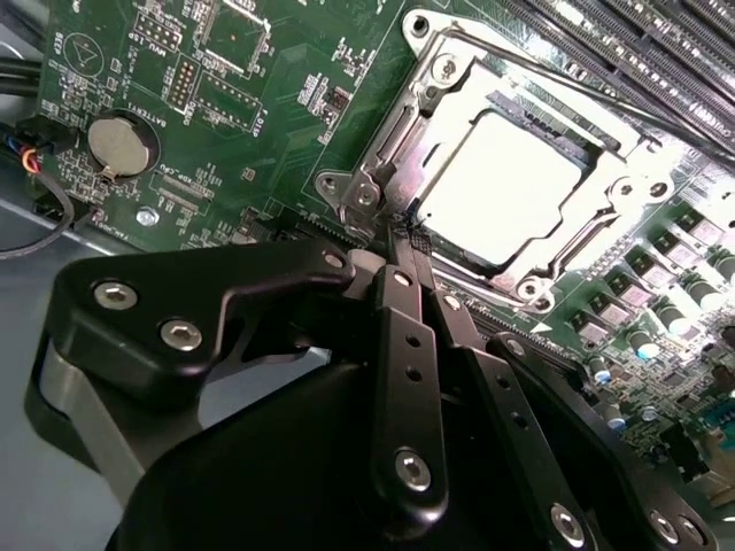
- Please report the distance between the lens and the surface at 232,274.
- 8.9 centimeters
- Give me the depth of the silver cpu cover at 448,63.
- 12.8 centimeters
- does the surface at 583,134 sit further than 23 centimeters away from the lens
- no
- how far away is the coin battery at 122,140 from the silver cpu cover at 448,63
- 10.6 centimeters
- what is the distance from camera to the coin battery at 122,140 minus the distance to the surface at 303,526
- 8.9 centimeters
